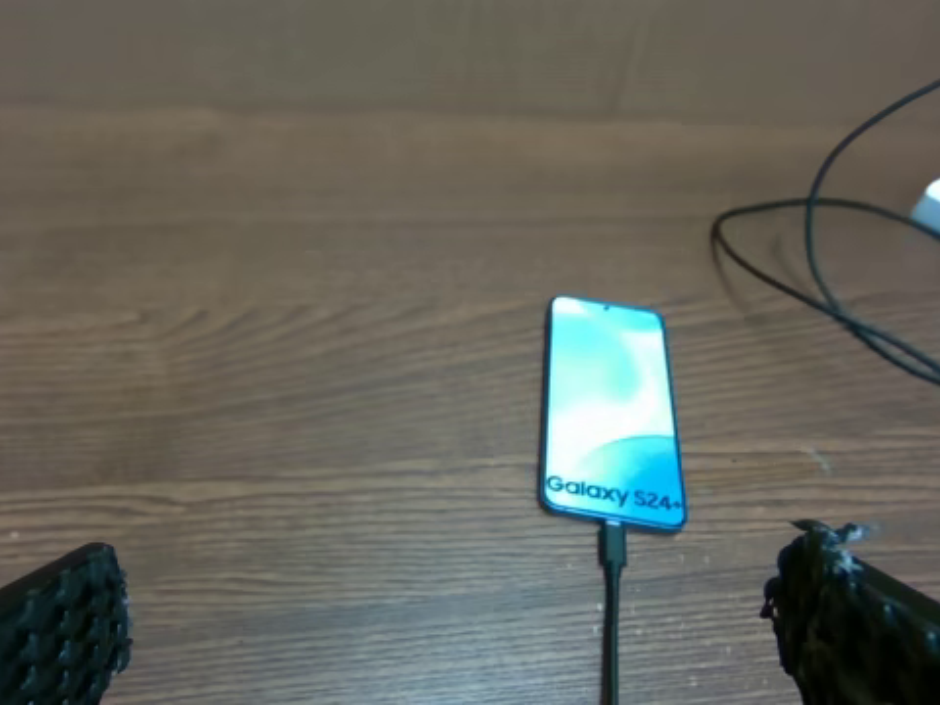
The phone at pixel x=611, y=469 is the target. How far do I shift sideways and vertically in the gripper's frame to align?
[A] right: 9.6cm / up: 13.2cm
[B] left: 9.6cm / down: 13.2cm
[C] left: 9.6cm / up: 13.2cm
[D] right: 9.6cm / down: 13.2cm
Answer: D
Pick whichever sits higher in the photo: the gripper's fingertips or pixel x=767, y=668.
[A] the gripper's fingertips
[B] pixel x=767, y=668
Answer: A
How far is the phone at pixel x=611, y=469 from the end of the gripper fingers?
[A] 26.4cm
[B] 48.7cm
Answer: A
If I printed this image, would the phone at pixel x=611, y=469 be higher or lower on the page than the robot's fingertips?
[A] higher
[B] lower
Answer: A
